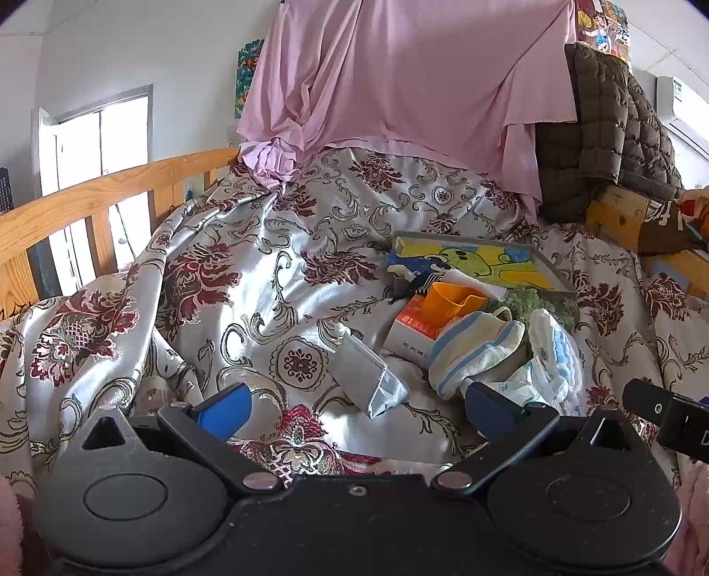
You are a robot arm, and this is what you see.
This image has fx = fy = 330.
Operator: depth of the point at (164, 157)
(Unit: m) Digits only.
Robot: 1.281
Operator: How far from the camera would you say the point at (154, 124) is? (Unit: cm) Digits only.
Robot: 120.9
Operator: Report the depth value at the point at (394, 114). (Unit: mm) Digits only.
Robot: 1080
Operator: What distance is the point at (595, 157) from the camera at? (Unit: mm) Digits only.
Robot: 679
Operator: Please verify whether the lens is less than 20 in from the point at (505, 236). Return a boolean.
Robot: false
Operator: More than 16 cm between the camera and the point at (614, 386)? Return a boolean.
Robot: true
